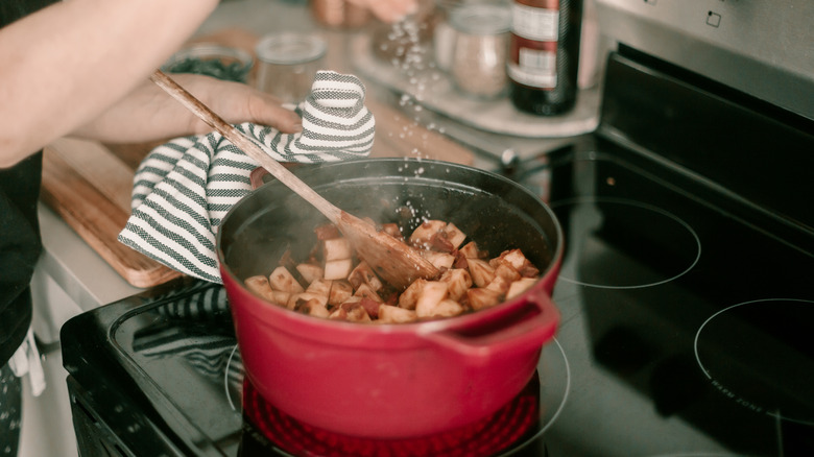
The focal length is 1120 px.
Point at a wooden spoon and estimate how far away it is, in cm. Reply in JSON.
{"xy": [349, 224], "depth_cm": 83.0}
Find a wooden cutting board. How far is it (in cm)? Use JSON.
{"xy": [114, 167], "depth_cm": 107.0}
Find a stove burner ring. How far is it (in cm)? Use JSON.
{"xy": [624, 236], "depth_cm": 98.5}
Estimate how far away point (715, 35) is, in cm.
93.6
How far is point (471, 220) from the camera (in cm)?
89.1
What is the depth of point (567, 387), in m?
0.82
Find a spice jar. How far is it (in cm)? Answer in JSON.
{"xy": [480, 49], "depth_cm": 117.4}
